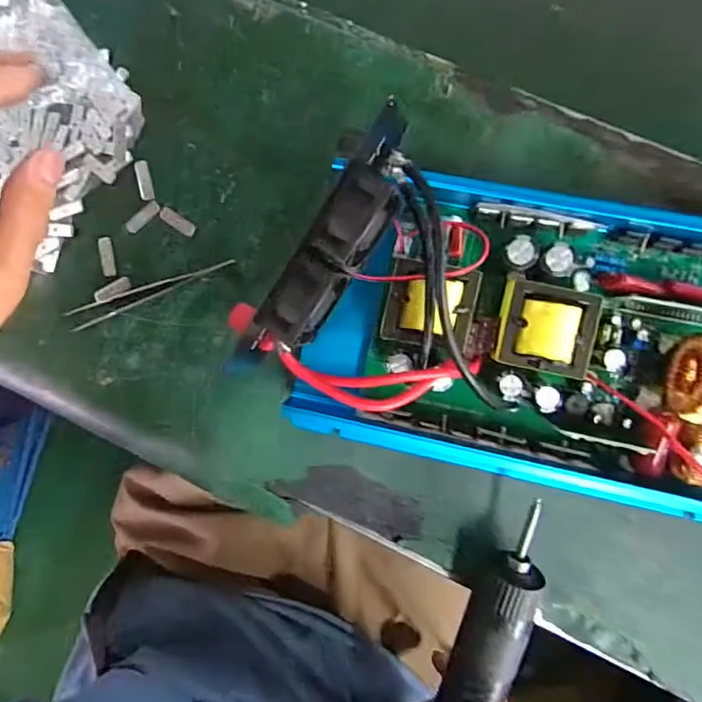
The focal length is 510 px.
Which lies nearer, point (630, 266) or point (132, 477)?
point (630, 266)

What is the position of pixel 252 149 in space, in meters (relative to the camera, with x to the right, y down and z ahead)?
(-0.064, -0.128, 0.311)

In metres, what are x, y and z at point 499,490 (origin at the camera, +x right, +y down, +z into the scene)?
(0.085, 0.082, 0.321)

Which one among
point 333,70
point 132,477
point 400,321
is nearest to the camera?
point 400,321

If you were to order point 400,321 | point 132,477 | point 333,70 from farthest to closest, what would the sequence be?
point 132,477, point 333,70, point 400,321

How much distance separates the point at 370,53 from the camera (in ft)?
1.010

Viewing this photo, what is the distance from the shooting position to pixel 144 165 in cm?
31.3

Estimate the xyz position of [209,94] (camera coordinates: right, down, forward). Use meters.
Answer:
(-0.091, -0.164, 0.309)

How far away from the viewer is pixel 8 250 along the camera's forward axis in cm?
19.5

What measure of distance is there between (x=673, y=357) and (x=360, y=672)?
1.053 feet

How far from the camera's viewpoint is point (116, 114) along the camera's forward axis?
308mm

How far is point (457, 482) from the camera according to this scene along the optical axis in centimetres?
32.6

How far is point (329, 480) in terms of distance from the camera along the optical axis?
330 mm

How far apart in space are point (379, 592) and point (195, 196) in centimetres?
34.8

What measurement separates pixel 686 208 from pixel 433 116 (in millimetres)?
149

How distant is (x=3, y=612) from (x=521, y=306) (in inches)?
50.46

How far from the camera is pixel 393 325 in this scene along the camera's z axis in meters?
0.278

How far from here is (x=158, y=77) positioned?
0.309 m

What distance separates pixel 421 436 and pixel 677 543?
6.47 inches

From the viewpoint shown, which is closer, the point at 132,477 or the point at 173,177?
the point at 173,177

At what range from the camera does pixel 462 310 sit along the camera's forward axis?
275 mm

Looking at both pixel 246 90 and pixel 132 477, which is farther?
pixel 132 477

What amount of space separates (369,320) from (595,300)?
0.382 ft
